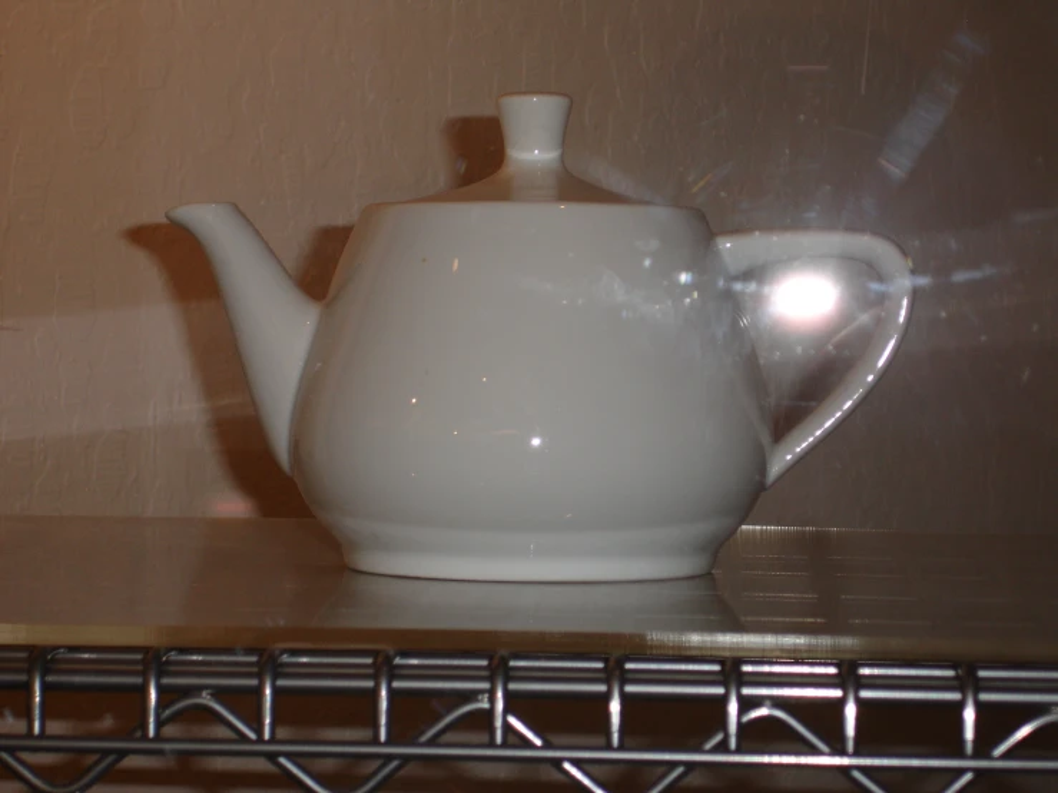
How long is the teapot spout at column 258, row 312 physically?
Estimated 101mm.

What would you say the width of the white teapot at column 527, row 374 is?
Just about 219mm.

Is the teapot handle at column 875, row 351 small enough across to fit a 44mm opening?
No

What depth would a depth sensor at the camera report for the teapot spout at column 258, row 312?
Somewhere near 736mm.

How far is the teapot lid at column 531, row 159 to the teapot handle at column 875, row 351?
The distance is about 145mm.

